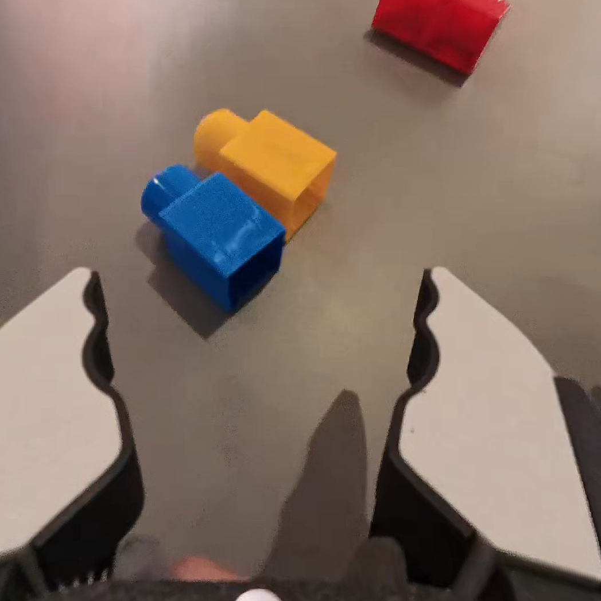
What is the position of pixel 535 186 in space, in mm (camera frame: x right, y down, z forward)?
(114, -56, 238)

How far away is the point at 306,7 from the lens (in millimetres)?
275

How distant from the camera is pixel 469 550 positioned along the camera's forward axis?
0.208 feet

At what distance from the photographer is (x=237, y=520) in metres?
0.158

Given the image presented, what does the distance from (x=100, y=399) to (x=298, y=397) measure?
4.25 inches

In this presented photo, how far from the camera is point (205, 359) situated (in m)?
0.180

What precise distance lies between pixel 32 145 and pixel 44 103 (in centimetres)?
2.7

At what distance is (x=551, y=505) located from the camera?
6.7 centimetres

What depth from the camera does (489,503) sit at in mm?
67

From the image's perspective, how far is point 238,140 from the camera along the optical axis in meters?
0.188

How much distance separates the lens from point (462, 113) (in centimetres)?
25.3

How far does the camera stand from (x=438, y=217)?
223mm

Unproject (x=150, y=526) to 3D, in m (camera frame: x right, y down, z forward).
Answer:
(-0.052, 0.077, 0.154)

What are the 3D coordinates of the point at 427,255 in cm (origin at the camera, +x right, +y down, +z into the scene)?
(5.6, -2.0, 21.3)
